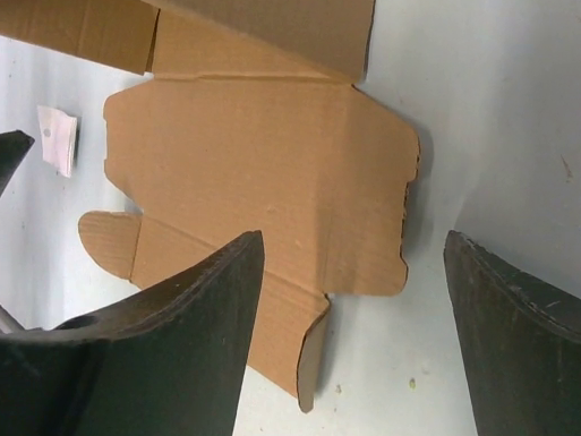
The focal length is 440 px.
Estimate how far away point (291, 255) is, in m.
0.201
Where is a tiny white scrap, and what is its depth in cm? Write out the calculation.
Location: (57, 138)
Edges: (57, 109), (57, 172)
Size in the image = 172 - 109 = 63 px
Physical size ≈ 5.9 cm
Depth = focal length · physical size / size in the image = 440 · 5.9 / 63 = 41.2 cm
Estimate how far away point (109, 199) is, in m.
0.342
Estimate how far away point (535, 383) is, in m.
0.076
